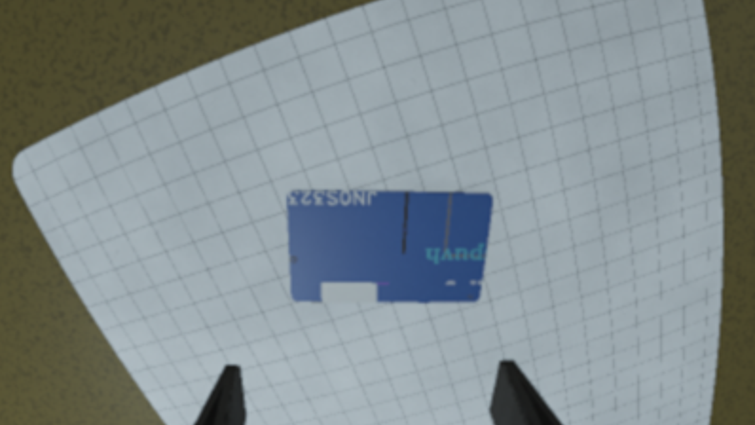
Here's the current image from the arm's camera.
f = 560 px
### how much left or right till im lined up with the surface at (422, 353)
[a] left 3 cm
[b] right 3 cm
b

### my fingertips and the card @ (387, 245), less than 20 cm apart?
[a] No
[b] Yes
b

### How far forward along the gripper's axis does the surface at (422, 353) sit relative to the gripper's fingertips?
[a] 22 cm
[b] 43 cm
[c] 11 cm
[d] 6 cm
c

